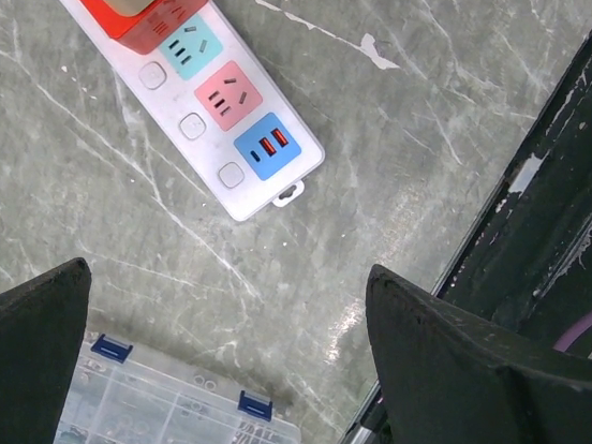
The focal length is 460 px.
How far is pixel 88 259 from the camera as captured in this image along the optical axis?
35.7cm

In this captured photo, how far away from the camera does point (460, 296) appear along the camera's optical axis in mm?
369

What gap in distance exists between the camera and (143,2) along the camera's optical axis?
8.60 inches

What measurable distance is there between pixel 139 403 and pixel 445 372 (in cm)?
31.1

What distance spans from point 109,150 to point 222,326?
0.165 m

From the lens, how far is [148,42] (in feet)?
0.898

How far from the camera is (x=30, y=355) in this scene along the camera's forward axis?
10.1 centimetres

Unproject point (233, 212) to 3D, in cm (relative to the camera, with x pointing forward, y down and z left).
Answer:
(31.9, -0.6, 4.4)

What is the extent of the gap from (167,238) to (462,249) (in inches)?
8.82

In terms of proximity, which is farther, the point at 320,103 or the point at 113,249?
the point at 113,249

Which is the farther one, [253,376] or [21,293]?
[253,376]

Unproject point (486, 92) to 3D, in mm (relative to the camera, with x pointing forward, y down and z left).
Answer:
(335, -90, -131)

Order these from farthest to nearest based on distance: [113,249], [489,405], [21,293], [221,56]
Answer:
[113,249]
[221,56]
[21,293]
[489,405]

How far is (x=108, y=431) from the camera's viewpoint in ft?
1.150

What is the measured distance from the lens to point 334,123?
337 millimetres

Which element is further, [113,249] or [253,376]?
[253,376]

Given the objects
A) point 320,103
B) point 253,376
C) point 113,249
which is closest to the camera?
point 320,103

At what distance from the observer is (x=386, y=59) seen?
0.328 meters

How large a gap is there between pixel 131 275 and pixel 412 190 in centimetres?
22.7

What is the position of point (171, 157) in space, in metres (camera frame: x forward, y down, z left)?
(0.340, -0.049, 0.094)

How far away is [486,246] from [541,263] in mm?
42

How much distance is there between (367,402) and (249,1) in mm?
324

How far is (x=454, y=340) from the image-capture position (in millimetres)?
90
